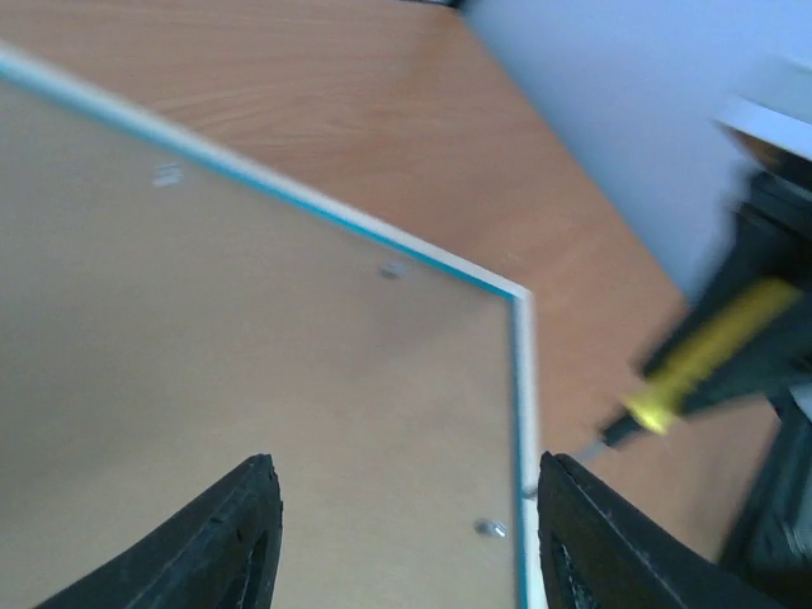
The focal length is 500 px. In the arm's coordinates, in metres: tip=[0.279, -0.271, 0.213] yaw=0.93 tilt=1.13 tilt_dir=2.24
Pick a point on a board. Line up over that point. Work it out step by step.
Board: pixel (229, 330)
Spot straight below the gripper: (213, 591)
Error right in the picture ≈ -0.022 m (measured in the arm's xy plane; from this camera angle, the point appears right of the landing spot)
Error up in the picture ≈ 0.142 m
Picture right, in the arm's axes = (cos(yaw), sin(yaw)) = (cos(0.93), sin(0.93)) = (0.598, 0.802)
Picture up, in the arm's axes = (-sin(yaw), cos(yaw)) = (-0.802, 0.598)
Move = error right · picture right + error up · picture up = -0.022 · (0.598, 0.802) + 0.142 · (-0.802, 0.598) = (-0.127, 0.067) m
New position = tip + move = (0.279, -0.271) + (-0.127, 0.067) = (0.152, -0.204) m
Distance to move = √((-0.127)² + 0.067²) = 0.144 m
Lined up before moving (within 0.02 m)? 0.144 ≥ 0.02, so no
